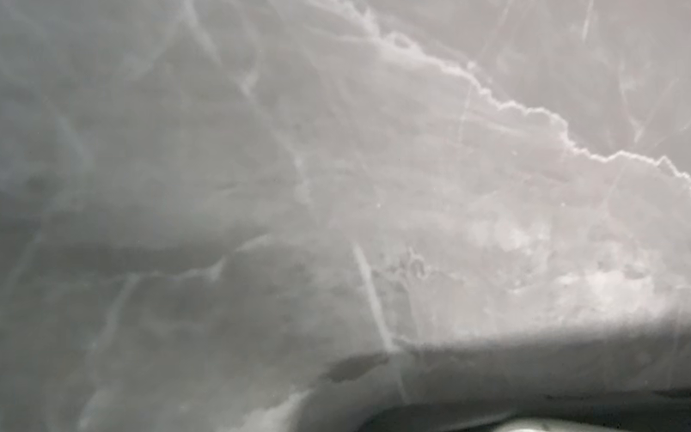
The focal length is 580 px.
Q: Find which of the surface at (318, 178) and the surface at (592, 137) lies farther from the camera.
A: The surface at (592, 137).
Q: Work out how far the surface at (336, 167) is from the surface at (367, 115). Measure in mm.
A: 11 millimetres.
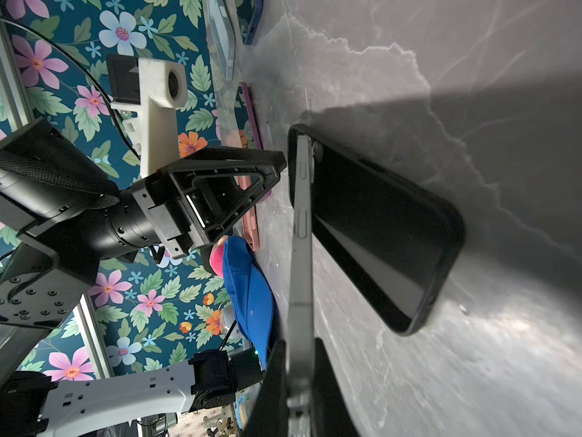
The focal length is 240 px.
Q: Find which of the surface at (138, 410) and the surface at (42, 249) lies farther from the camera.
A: The surface at (138, 410).
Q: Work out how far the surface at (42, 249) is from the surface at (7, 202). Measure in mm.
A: 41 millimetres.
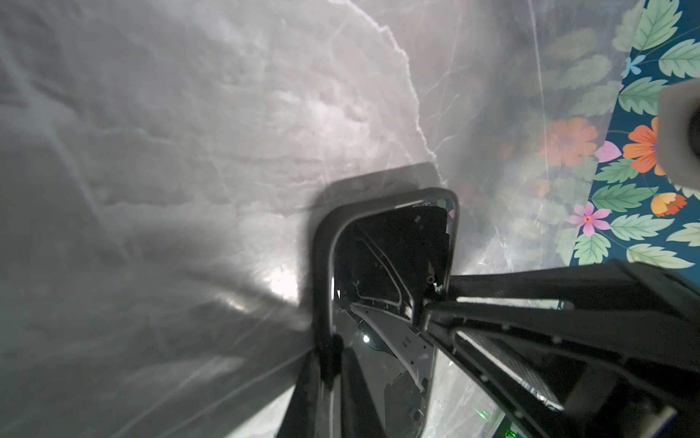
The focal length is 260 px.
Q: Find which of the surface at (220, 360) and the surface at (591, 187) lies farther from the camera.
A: The surface at (591, 187).
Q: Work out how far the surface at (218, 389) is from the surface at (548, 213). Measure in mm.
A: 365 millimetres.
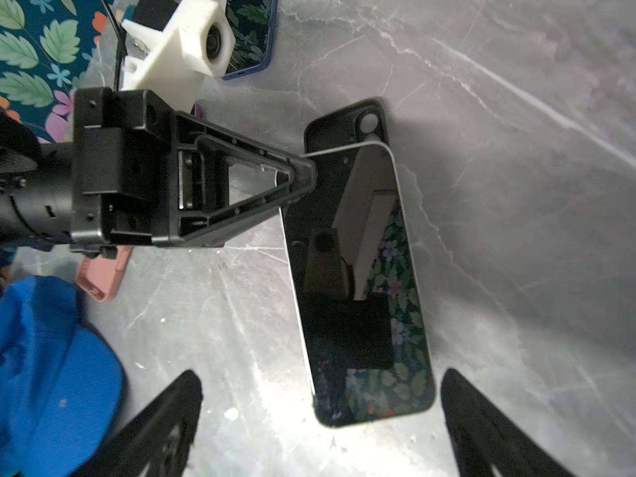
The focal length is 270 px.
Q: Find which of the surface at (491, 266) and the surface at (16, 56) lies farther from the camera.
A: The surface at (16, 56).
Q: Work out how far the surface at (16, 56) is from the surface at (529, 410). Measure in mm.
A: 774 millimetres.
